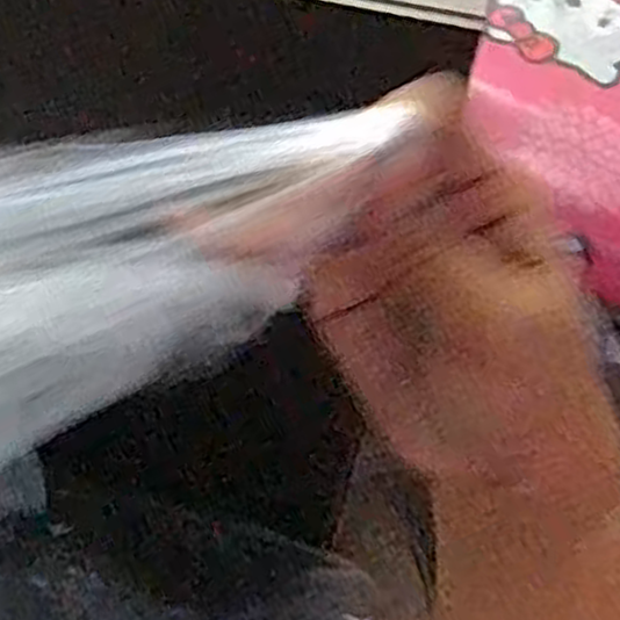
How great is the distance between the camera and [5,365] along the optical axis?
0.245 metres

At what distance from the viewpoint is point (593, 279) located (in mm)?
455

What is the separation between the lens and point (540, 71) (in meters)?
0.484

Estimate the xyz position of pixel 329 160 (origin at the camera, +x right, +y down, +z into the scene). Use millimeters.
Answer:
(4, -39, 227)

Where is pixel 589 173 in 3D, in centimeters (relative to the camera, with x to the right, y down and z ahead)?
(13.4, -6.9, 45.2)

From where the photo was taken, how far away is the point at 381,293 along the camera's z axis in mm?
281

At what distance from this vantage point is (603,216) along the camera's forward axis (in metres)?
0.446

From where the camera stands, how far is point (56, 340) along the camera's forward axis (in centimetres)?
24.0

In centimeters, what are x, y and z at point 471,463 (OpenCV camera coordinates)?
(4.5, 4.3, 28.1)

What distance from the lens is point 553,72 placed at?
0.486 meters

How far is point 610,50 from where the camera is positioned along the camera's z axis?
0.498 metres

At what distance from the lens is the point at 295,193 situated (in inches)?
8.95
